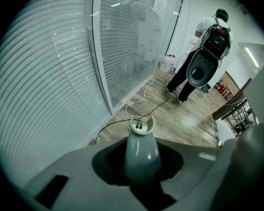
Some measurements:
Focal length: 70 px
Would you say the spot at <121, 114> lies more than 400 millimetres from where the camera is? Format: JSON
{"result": true}

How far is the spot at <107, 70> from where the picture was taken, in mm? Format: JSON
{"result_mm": 424}

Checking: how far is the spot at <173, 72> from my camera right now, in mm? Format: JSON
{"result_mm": 1991}

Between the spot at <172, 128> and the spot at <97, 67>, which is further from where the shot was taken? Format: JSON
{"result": "spot at <172, 128>"}

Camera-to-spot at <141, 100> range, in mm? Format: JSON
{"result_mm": 1052}

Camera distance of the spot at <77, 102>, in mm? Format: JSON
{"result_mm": 353}

